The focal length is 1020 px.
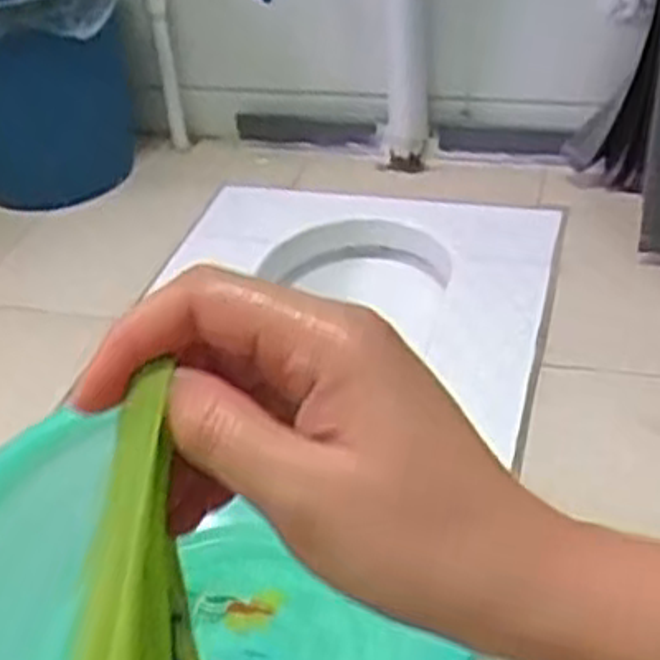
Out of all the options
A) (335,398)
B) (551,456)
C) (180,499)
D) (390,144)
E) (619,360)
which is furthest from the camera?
(390,144)

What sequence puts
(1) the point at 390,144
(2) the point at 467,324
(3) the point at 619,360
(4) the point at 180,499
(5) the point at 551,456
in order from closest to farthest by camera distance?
(4) the point at 180,499, (5) the point at 551,456, (3) the point at 619,360, (2) the point at 467,324, (1) the point at 390,144

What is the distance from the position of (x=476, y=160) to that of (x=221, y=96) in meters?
0.34

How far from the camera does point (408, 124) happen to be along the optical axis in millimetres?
1290

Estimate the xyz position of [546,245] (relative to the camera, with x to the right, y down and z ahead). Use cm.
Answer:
(24.0, -9.4, 112.7)

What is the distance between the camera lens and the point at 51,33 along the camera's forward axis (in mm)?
1127

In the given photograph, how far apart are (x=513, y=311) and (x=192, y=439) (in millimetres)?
919

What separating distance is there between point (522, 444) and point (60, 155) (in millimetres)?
703

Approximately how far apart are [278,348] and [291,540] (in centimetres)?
4.8

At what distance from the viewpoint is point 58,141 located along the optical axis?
125.9 centimetres

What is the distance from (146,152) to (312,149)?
0.712 feet

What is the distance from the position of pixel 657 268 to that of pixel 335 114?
463mm

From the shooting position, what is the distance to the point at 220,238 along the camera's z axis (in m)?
1.22

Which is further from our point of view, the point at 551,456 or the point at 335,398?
the point at 551,456

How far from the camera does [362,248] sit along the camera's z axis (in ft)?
4.03

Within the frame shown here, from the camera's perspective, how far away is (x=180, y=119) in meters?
1.32

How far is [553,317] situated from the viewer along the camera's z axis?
3.289 feet

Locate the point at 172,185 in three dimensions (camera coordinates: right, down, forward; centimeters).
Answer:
(-20.7, -19.0, 134.6)

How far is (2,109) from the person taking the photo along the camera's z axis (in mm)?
1219

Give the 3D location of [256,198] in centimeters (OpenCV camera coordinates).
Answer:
(-8.8, -15.7, 122.5)

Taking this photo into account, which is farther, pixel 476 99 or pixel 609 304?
pixel 476 99

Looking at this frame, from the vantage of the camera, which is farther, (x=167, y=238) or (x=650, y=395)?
(x=167, y=238)

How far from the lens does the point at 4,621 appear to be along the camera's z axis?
563 mm
